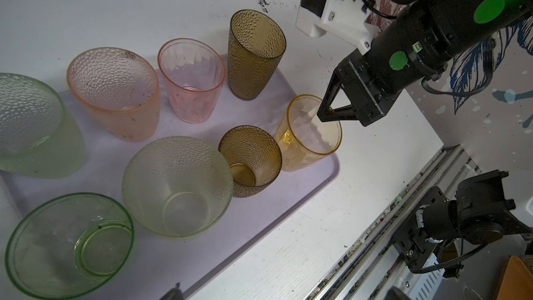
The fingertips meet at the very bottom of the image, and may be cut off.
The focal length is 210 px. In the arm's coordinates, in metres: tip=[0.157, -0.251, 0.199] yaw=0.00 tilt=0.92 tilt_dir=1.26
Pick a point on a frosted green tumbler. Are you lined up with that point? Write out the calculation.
Frosted green tumbler: pixel (37, 147)
Going straight down, the gripper lands at: (222, 283)
Offset right in the image ≈ -0.166 m
Offset up in the image ≈ 0.098 m
Image right, in the arm's axes = (cos(yaw), sin(yaw)) = (cos(0.00), sin(0.00)) = (1.000, 0.000)
Image up, in the arm's axes = (-sin(yaw), cos(yaw)) = (0.000, 1.000)
Move = offset right × image right + offset up × image up = -0.166 × (1.000, 0.000) + 0.098 × (0.000, 1.000) = (-0.166, 0.098) m
Goal = tip + move = (0.157, -0.251) + (-0.166, 0.098) = (-0.009, -0.153) m
Length of the move = √((-0.166)² + 0.098²) = 0.193 m
Lined up (within 0.02 m)? 0.193 ≥ 0.02, so no
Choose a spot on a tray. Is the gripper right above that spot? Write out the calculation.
Tray: pixel (164, 261)
Going straight down, the gripper lands at: (222, 283)
Offset right in the image ≈ -0.068 m
Offset up in the image ≈ 0.022 m
Image right, in the arm's axes = (cos(yaw), sin(yaw)) = (cos(0.00), sin(0.00)) = (1.000, 0.000)
Image up, in the arm's axes = (-sin(yaw), cos(yaw)) = (0.000, 1.000)
Move = offset right × image right + offset up × image up = -0.068 × (1.000, 0.000) + 0.022 × (0.000, 1.000) = (-0.068, 0.022) m
Goal = tip + move = (0.157, -0.251) + (-0.068, 0.022) = (0.089, -0.229) m
Length of the move = √((-0.068)² + 0.022²) = 0.071 m
Lined up (within 0.02 m)? 0.071 ≥ 0.02, so no
